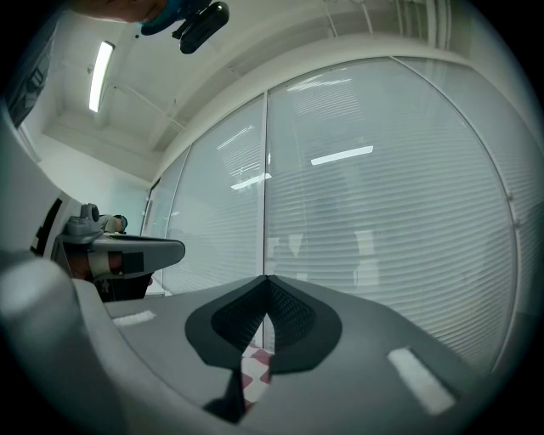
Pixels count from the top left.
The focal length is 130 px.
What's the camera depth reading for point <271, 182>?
54.5 centimetres.
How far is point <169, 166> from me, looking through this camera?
154.4 centimetres.
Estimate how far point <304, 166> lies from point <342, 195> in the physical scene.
19.1 centimetres.
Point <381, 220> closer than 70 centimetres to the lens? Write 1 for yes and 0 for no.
1
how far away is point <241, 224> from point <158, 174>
247.1 centimetres.
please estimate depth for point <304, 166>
48.6 centimetres.
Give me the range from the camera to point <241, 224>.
56.3 centimetres.
